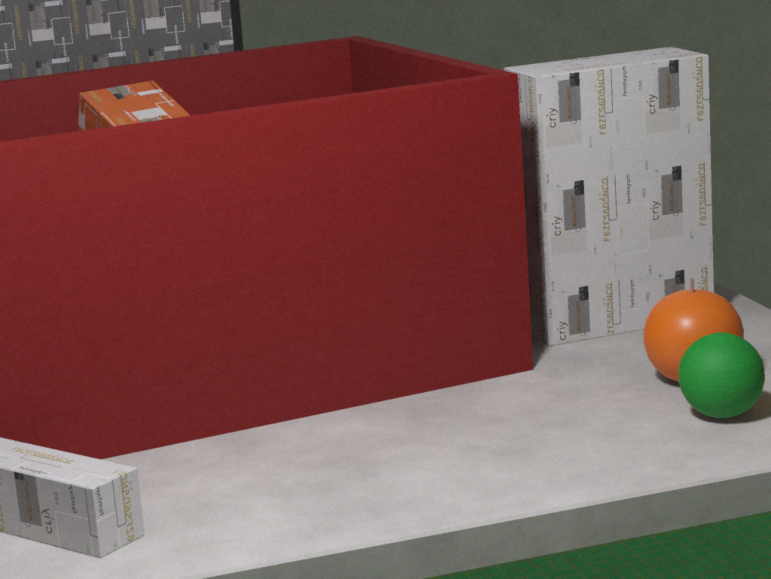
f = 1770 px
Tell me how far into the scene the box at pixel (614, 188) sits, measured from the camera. 1.35 m
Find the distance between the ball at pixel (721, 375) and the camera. 1.15 m
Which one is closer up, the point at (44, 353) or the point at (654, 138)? the point at (44, 353)
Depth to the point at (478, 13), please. 4.20 m
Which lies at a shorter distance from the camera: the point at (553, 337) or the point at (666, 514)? the point at (666, 514)
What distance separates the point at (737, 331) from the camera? 1.23 m
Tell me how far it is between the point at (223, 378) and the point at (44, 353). 0.13 m
